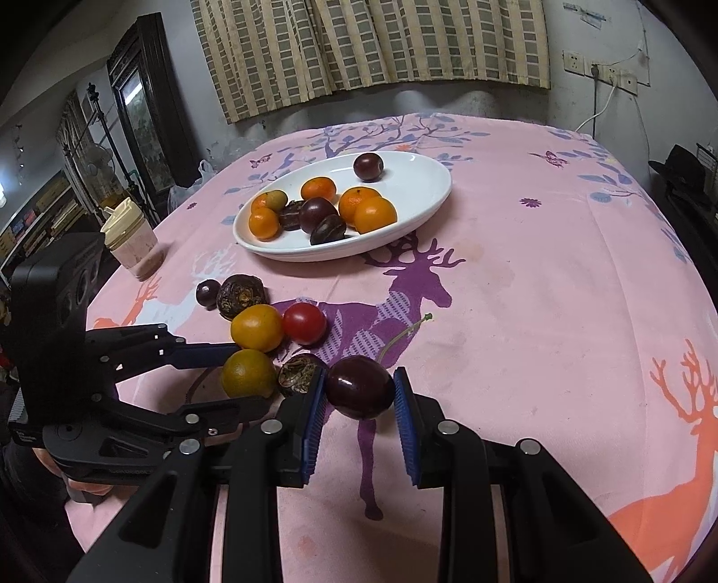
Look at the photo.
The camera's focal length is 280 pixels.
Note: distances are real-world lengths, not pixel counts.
What distance separates pixel [572, 411] from pixel [559, 170]?
It's about 14.5 in.
What distance separates pixel [486, 257] from pixel [168, 290]?
It's about 14.5 in.
What distance separates pixel [413, 287] from pixel [277, 380]?
It's about 4.8 in.
Need depth of pixel [168, 290] from the camera.
Estimated at 11.7 in.
how far away is pixel [572, 411] from the camera in this shot
Depth: 4.7 in.
does the camera sit more than 14 in from pixel [486, 257]
Answer yes or no.
No
What depth would a depth sensor at the camera report for pixel [277, 380]?
It's about 6.6 in away.
